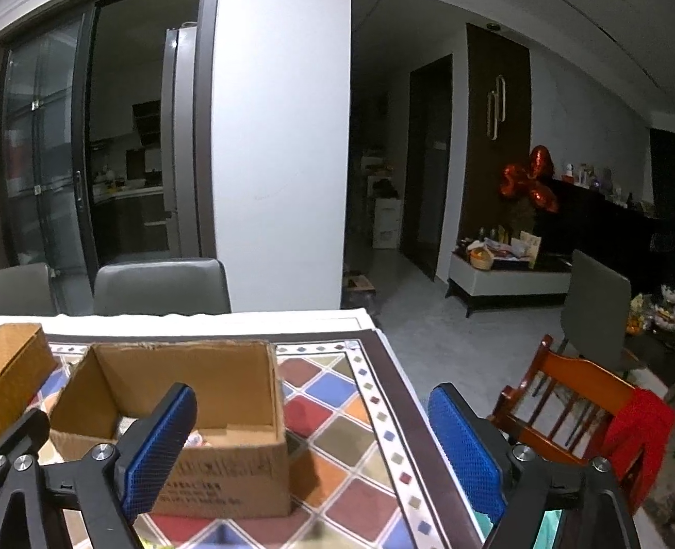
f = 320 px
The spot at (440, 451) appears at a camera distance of 36.8 cm.
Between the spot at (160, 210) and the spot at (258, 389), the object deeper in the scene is the spot at (160, 210).
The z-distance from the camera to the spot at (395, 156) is 357.5 cm.
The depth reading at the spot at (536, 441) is 48.2 cm.
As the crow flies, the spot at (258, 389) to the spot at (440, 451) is 25.9 cm.
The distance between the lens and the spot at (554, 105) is 208.3 cm.
